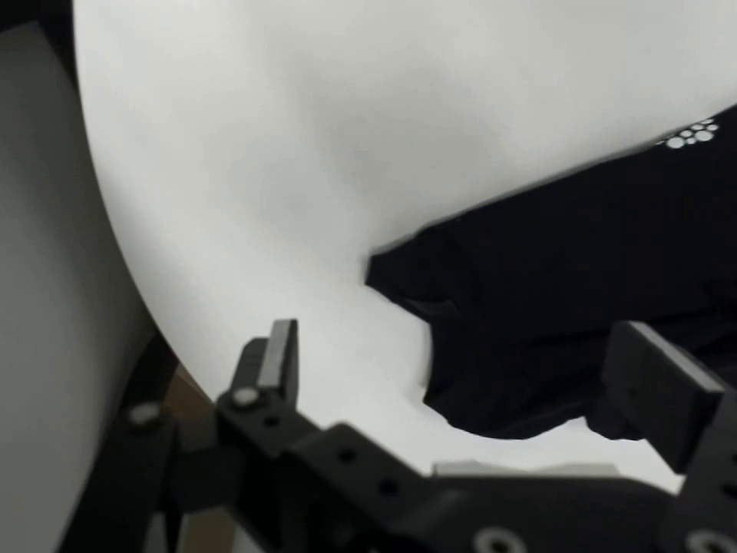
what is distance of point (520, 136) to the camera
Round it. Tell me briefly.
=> I'd say 36cm.
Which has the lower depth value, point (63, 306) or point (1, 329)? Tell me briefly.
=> Looks like point (1, 329).
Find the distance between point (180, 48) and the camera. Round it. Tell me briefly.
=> Looks like 33cm.
